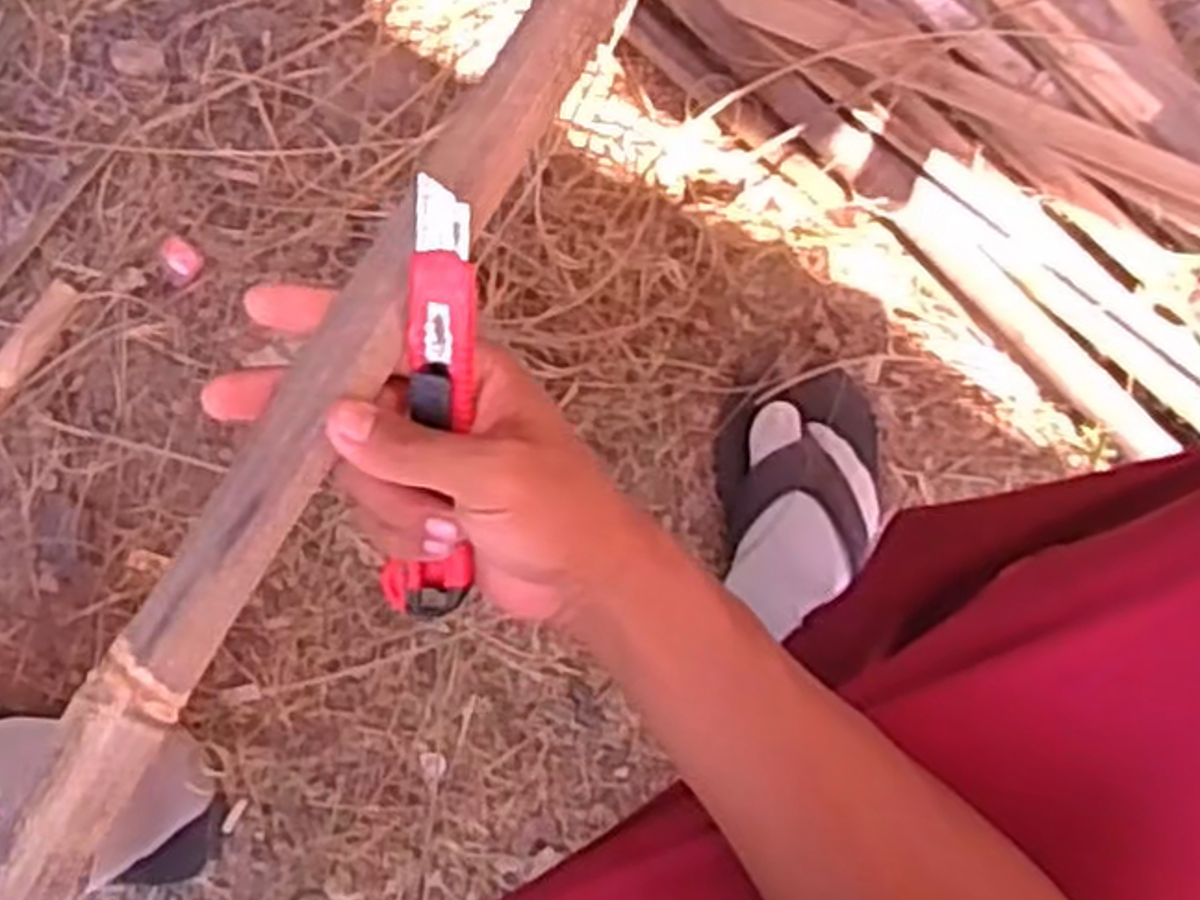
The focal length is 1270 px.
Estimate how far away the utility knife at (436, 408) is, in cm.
43.6
